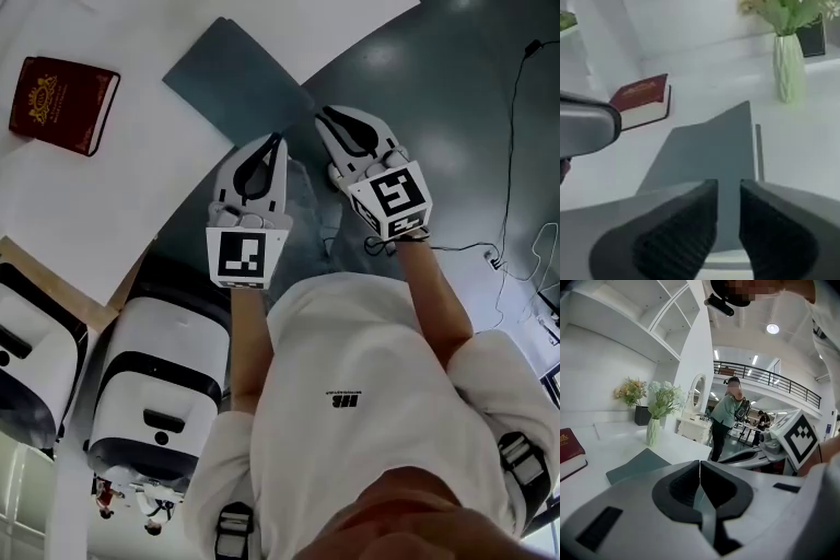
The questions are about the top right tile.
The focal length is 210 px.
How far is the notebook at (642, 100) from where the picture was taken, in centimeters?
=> 44.7 cm
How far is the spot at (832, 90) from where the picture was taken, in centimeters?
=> 34.6 cm
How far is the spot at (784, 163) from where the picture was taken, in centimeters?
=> 25.1 cm
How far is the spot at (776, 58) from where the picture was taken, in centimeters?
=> 31.4 cm
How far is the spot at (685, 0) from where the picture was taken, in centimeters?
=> 59.1 cm
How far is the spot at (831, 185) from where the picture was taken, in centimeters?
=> 20.3 cm
